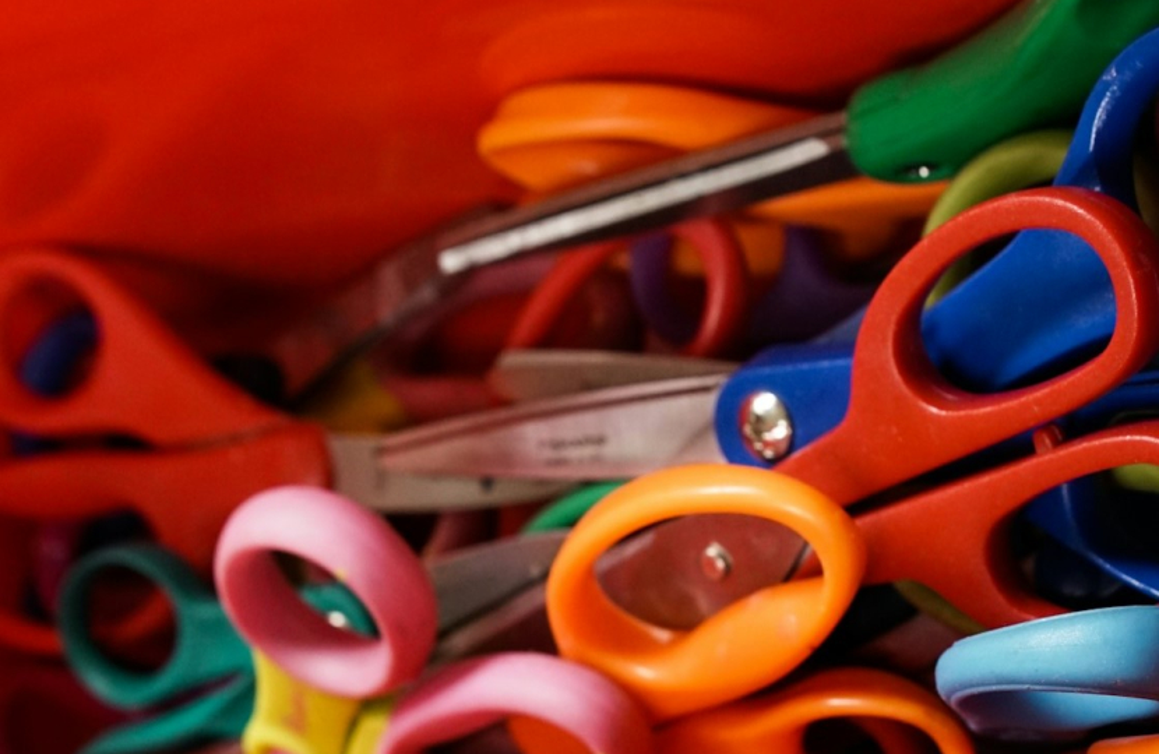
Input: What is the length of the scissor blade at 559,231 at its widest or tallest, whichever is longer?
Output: 10.1 cm
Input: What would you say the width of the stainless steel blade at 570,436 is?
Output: 1.3 cm
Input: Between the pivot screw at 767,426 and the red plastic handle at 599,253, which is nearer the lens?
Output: the pivot screw
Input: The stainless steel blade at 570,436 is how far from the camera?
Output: 27.3 cm
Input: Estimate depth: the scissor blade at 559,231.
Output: 28.3 cm
